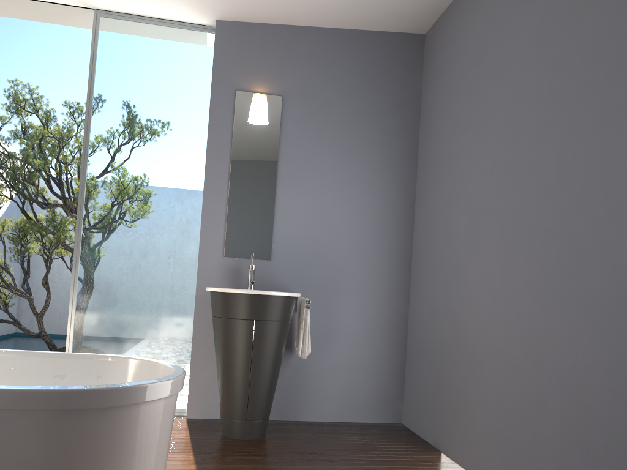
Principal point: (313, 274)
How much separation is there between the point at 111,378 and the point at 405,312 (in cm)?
252

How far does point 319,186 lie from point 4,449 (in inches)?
120

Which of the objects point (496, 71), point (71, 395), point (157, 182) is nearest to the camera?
point (71, 395)

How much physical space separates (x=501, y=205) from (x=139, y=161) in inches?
104

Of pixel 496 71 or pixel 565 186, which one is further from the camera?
pixel 496 71

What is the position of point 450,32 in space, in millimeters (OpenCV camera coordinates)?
(987, -1735, 3889)

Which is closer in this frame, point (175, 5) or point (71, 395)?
point (71, 395)

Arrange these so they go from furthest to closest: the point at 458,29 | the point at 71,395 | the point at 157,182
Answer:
1. the point at 157,182
2. the point at 458,29
3. the point at 71,395

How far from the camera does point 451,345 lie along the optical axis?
3.51 meters

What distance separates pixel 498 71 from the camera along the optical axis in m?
3.15

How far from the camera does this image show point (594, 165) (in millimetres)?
2279

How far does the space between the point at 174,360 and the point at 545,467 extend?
268cm

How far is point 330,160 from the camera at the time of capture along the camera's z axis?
167 inches

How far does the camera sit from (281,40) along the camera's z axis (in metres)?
4.19

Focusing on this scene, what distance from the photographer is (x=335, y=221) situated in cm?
423

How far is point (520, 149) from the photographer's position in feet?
9.39

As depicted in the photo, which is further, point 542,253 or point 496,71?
point 496,71

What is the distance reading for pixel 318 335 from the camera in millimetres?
4184

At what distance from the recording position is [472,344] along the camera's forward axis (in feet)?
10.6

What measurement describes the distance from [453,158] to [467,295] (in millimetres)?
986

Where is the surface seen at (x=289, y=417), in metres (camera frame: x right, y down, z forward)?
(-0.18, 1.09, 4.13)

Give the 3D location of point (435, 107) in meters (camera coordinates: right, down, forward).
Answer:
(0.92, -1.26, 4.09)

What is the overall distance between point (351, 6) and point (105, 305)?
2.84m
